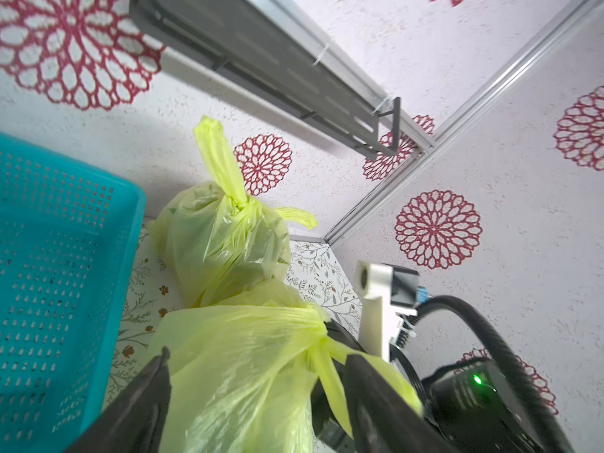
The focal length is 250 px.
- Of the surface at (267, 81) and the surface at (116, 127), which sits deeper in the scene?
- Out of the surface at (267, 81) and the surface at (116, 127), the one further from the camera is the surface at (116, 127).
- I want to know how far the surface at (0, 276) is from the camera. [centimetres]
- The estimated depth of the surface at (0, 276) from the camera is 27.0 centimeters.
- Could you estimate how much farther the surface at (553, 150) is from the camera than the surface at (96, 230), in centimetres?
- The distance from the camera to the surface at (553, 150) exceeds that to the surface at (96, 230) by 26.0 centimeters.
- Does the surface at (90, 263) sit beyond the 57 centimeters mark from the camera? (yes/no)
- no
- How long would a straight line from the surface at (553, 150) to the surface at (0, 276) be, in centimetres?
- The distance of the surface at (553, 150) from the surface at (0, 276) is about 102.2 centimeters.
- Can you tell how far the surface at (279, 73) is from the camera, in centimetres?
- The camera's distance to the surface at (279, 73) comes out to 32.9 centimeters.
